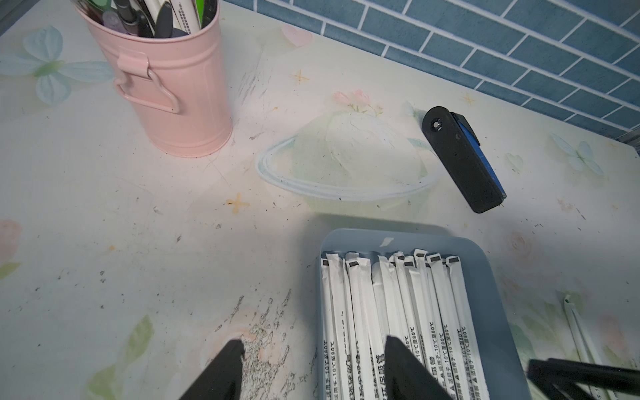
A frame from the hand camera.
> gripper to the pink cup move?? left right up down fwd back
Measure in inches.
left 4.5, then up 3.6, then forward 5.3
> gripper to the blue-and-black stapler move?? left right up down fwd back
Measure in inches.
right 8.4, then up 0.2, then forward 9.8
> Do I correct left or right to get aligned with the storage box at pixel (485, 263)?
right
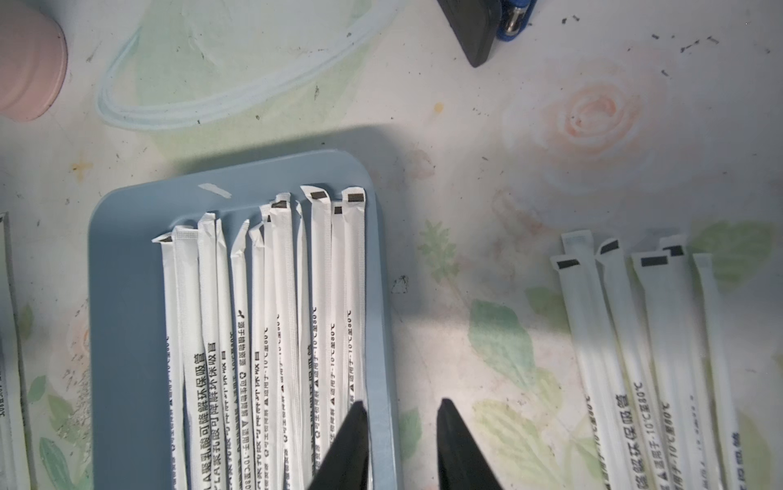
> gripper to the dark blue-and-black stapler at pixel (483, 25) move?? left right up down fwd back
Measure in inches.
right 1.8, then up 4.8, then forward 4.5
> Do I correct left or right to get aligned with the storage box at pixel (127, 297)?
left
